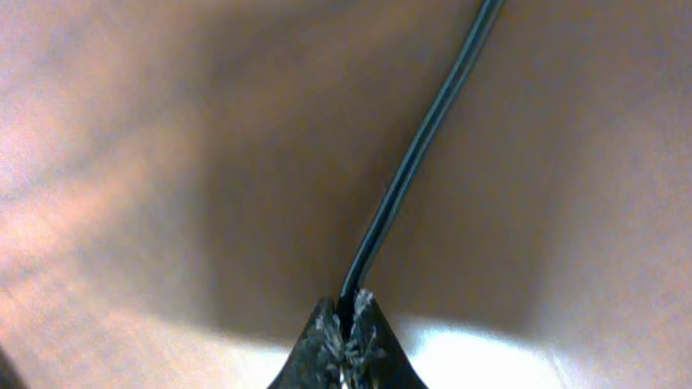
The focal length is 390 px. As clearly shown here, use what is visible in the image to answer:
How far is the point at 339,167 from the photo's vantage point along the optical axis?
0.097 meters

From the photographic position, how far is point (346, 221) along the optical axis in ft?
0.323

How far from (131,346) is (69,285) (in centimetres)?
2.5

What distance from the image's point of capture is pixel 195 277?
10.5 cm

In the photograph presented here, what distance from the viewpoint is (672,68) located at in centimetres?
8.6

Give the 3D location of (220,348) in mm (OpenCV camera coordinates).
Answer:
(-35, 43, 107)

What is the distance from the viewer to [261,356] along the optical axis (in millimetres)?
106

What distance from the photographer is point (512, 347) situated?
0.323 feet

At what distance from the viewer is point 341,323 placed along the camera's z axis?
3.47 inches

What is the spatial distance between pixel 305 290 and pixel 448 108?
5.8 cm

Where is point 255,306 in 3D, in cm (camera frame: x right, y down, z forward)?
(-2.4, 3.0, 10.4)

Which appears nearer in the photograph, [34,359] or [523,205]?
[523,205]

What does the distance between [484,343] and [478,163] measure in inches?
1.79

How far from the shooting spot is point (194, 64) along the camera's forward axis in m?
0.097

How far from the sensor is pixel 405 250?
0.098 metres

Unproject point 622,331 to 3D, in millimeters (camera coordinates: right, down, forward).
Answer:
(67, 33, 95)

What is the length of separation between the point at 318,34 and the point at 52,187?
84 millimetres

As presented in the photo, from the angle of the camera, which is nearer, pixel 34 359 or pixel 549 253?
pixel 549 253

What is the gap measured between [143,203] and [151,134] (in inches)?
0.73
